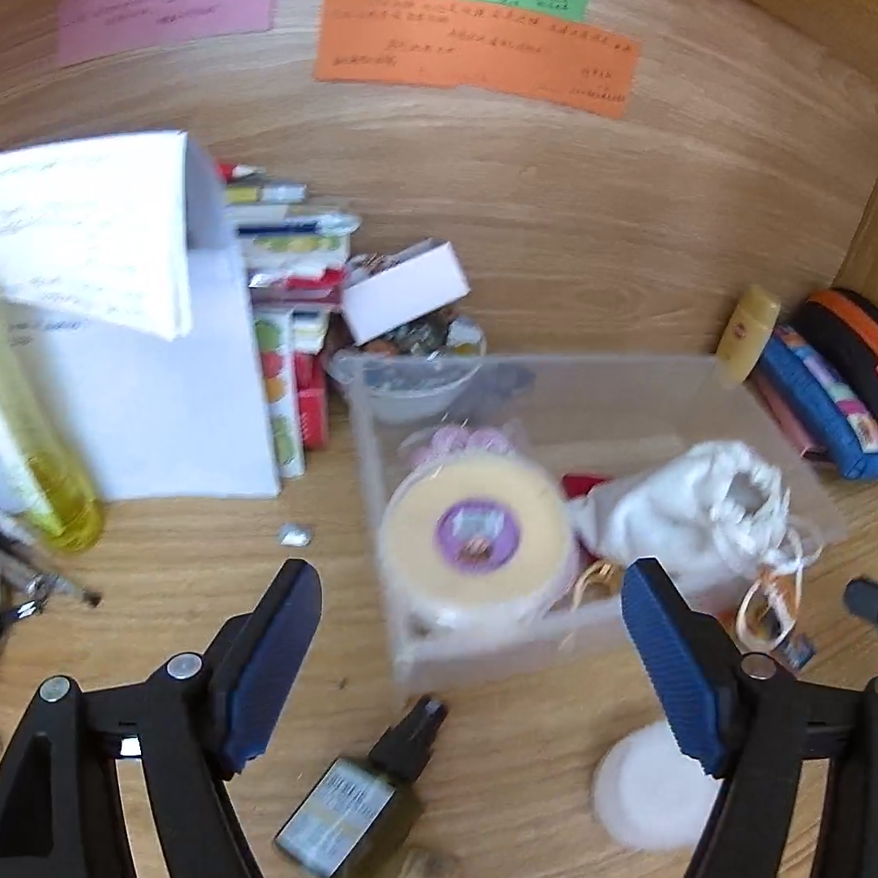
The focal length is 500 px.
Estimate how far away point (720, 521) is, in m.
0.197
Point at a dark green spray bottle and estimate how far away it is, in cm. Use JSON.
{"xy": [352, 795], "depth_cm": 13.8}
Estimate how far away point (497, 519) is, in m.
0.171
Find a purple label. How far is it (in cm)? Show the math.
Position in the image: (472, 528)
Opposite edges: (441, 553), (515, 516)
Size in pixels = √((515 - 441)² + (553 - 516)²) = 83 px
True size ≈ 2.9 cm
Distance = focal length × true size / size in pixels = 500 × 2.9 / 83 = 17.5 cm
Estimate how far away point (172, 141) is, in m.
0.102
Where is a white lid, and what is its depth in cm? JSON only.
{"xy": [648, 786], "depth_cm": 16.1}
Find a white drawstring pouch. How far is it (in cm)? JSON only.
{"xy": [681, 513], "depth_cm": 21.0}
